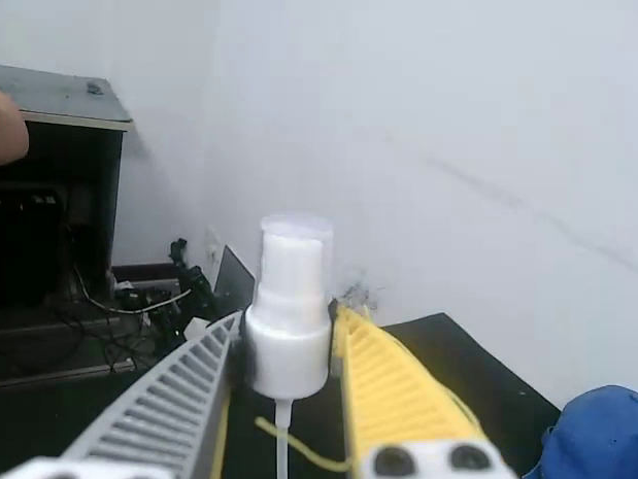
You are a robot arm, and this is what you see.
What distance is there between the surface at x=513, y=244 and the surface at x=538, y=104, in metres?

0.215

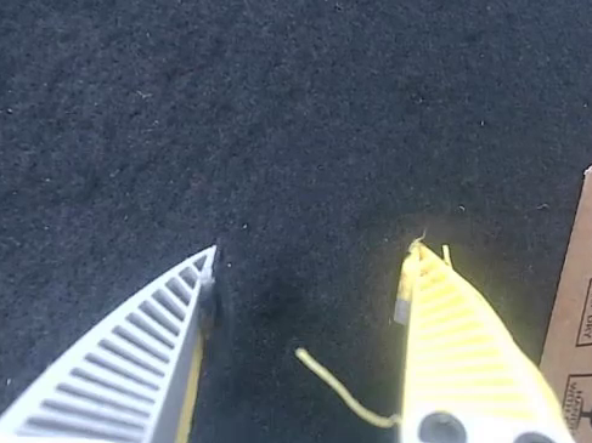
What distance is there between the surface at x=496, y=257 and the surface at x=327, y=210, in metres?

0.058

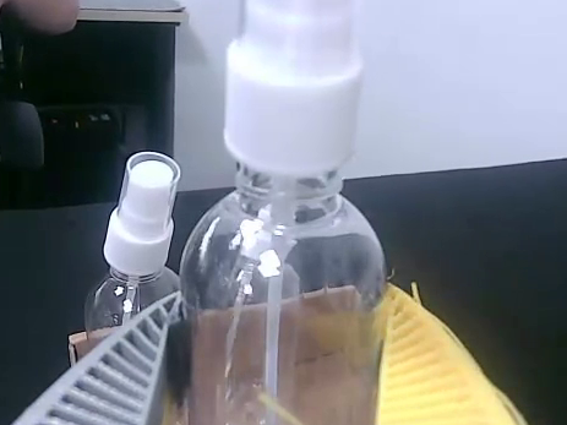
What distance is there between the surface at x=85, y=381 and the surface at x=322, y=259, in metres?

0.046

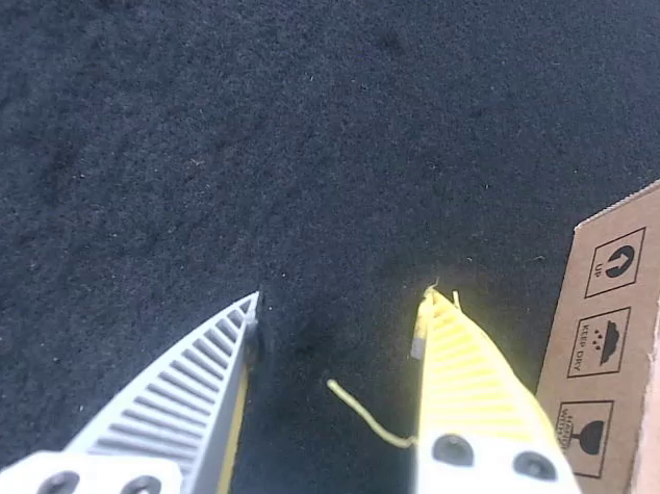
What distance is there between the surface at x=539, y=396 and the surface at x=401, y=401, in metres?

0.051

